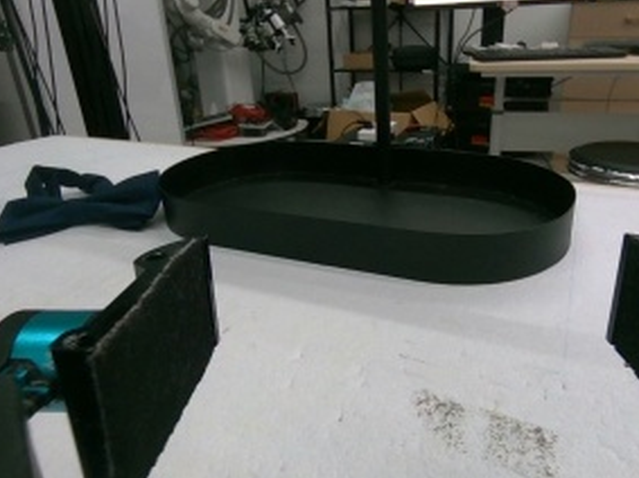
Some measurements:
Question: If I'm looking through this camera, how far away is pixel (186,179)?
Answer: roughly 40.4cm

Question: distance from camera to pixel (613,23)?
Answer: roughly 202.9cm

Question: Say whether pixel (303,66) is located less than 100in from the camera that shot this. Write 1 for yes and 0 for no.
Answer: 0

